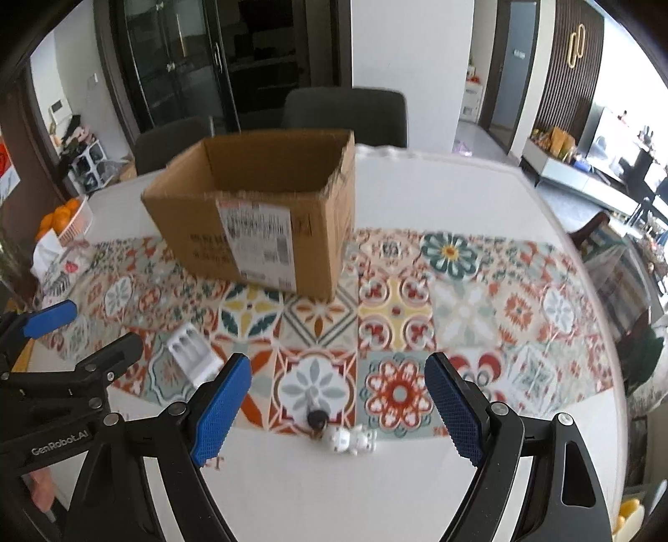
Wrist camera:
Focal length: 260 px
Operator: how far away is the small white figurine @ <345, 438> from the camera in this shot
Report lengths in mm.
Robot: 208
Operator: What's the distance to the spot at <394, 455> from the camera position? Report lengths in mm.
Robot: 216
Operator: Which lies at the greater depth: the spot at <412, 398> or the spot at <181, 405>?
Robot: spot at <412, 398>
Operator: What depth would a depth sensor at the camera report for the spot at <328, 426>? Report lengths in mm.
Robot: 236
Operator: How far away does the spot at <406, 453> sit from the point where this was shot? Report lengths in mm.
Robot: 216
Operator: Which has the lower depth value, the spot at <493, 144> or the spot at <273, 482>?
Robot: spot at <273, 482>
Operator: How far is the spot at <273, 482> located from the small white figurine @ <345, 438>? Report lengths in mm.
Robot: 95
Operator: Between the spot at <181, 405> and the spot at <493, 144>, what's the distance? Report lengths in mm.
Robot: 3436
